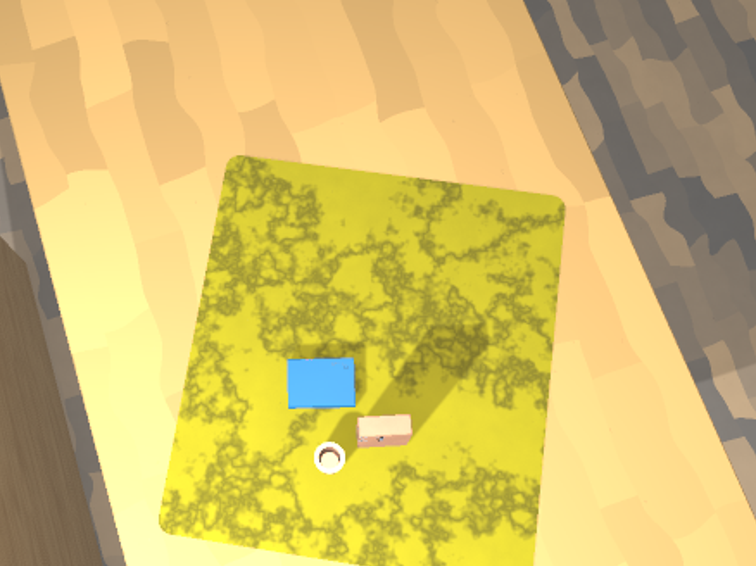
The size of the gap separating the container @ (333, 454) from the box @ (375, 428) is 1.6cm.
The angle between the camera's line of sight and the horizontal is 73 deg.
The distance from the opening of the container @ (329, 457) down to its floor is 2.6cm.
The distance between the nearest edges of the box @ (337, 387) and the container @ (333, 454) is 4.1cm.
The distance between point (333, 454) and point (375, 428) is 8.8cm.
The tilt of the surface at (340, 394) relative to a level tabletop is 0 deg.
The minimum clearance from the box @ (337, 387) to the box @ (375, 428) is 2.3cm.
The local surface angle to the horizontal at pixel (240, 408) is 0 deg.
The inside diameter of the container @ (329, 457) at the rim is 2.2cm.
